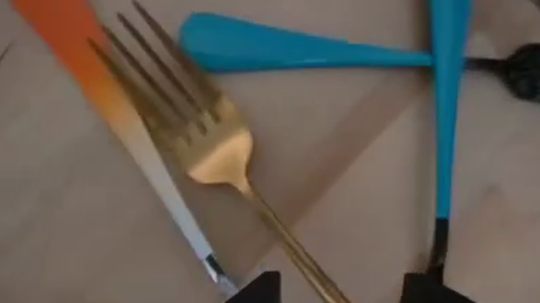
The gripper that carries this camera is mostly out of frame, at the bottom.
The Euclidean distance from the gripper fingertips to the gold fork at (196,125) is 82 mm.
